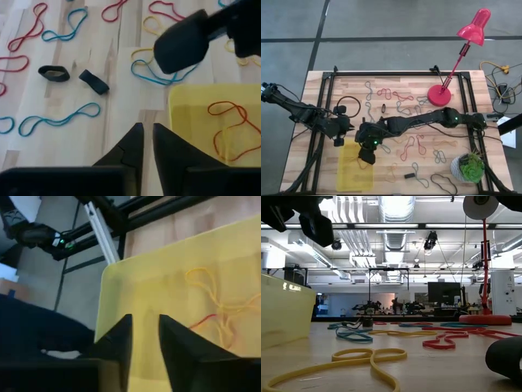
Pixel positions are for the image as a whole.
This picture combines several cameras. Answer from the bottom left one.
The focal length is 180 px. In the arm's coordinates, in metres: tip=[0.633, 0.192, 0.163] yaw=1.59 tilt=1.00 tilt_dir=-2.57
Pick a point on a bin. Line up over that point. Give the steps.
Bin: at (176, 278)
Spot straight below the gripper: (220, 351)
Gap right in the image ≈ -0.045 m
Gap up in the image ≈ 0.120 m
Image right, in the arm's axes = (cos(yaw), sin(yaw)) = (cos(1.59), sin(1.59)) = (-0.019, 1.000)
Image up, in the arm's axes = (-sin(yaw), cos(yaw)) = (-1.000, -0.019)
Move = gap right · image right + gap up · image up = -0.045 · (-0.019, 1.000) + 0.120 · (-1.000, -0.019) = (-0.119, -0.047) m
Target = tip + move = (0.633, 0.192) + (-0.119, -0.047) = (0.514, 0.145) m
Length of the move = √((-0.119)² + (-0.047)²) = 0.128 m
Lined up before moving (within 0.02 m)? 0.128 ≥ 0.02, so no
